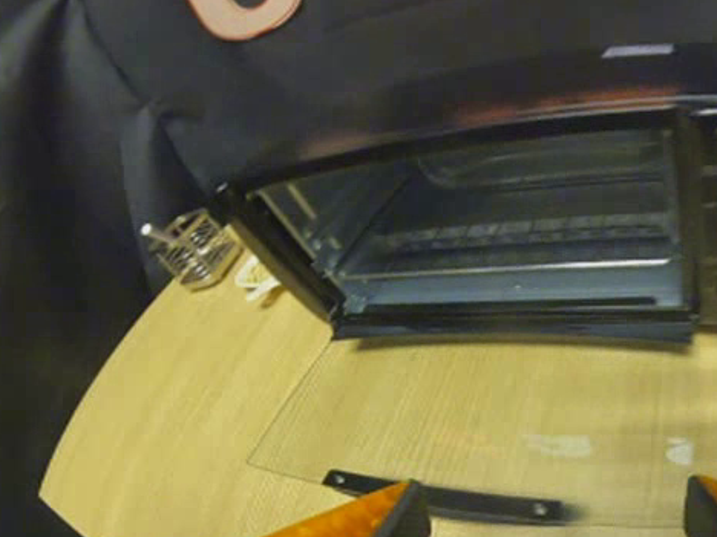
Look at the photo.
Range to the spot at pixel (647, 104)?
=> 6.9 in
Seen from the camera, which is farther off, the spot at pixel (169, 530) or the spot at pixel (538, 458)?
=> the spot at pixel (169, 530)
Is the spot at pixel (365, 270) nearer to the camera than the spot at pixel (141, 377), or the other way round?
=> the spot at pixel (365, 270)
